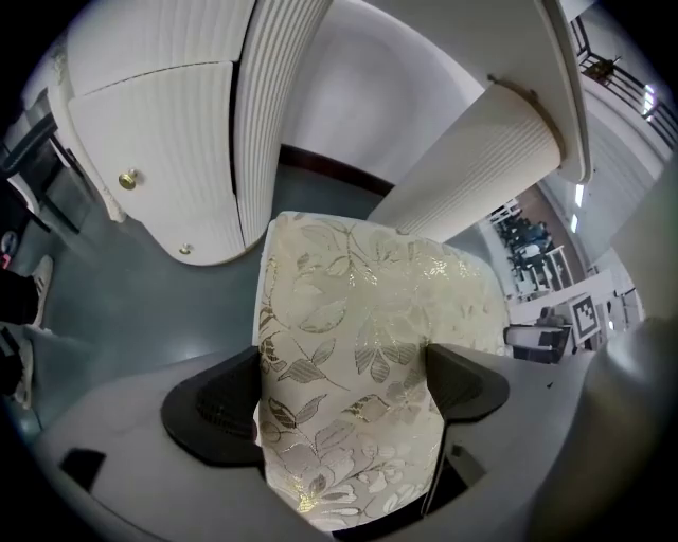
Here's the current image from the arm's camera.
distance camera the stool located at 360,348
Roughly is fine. 8 centimetres
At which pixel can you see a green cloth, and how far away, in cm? I don't see a green cloth.
